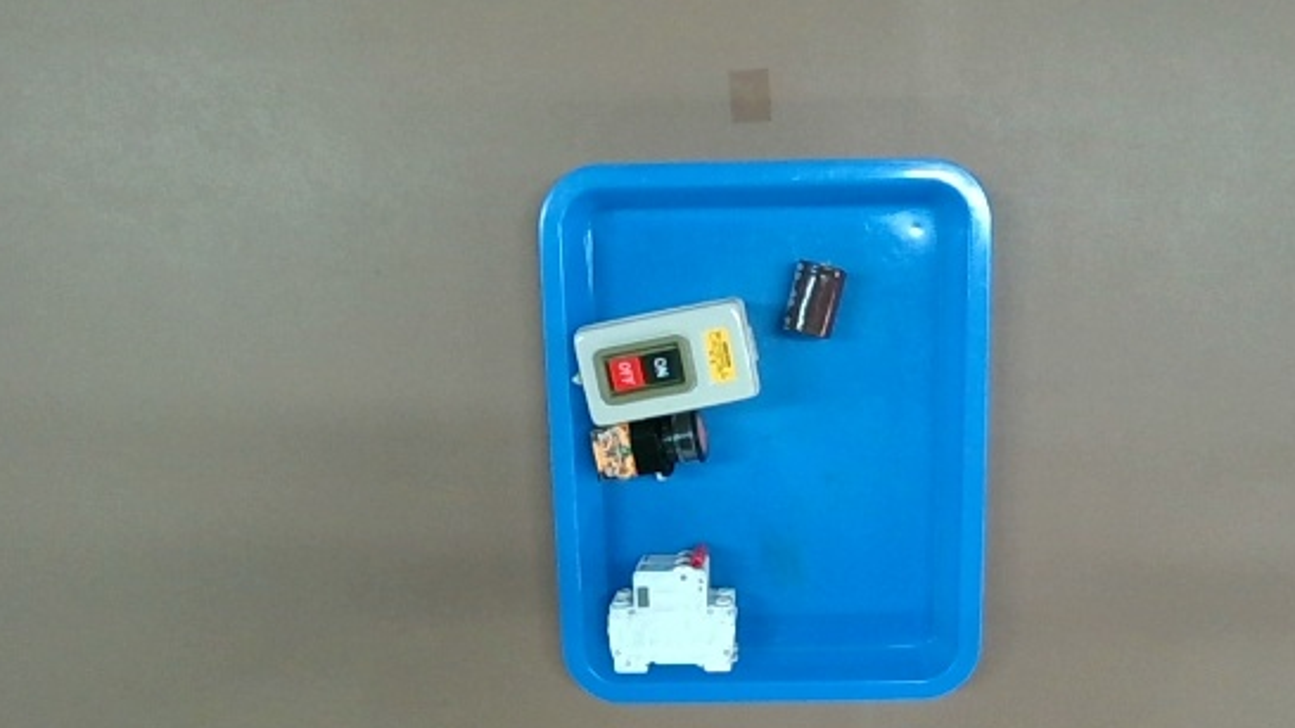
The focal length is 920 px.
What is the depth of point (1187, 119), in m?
0.544
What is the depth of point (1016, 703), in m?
0.613
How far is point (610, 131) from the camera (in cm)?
54.8
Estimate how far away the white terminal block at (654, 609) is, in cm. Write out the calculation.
Actual size ≈ 7.7 cm
Opposite edges: (610, 609), (736, 609)
Size in pixels = 736 − 610 = 126 px
Depth = focal length × actual size ÷ size in pixels = 920 × 7.7 ÷ 126 = 56.2 cm
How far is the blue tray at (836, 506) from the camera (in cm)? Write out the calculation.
Actual size ≈ 32.5 cm
Opposite edges: (764, 164), (764, 698)
Size in pixels = 698 − 164 = 534 px
Depth = focal length × actual size ÷ size in pixels = 920 × 32.5 ÷ 534 = 56.0 cm
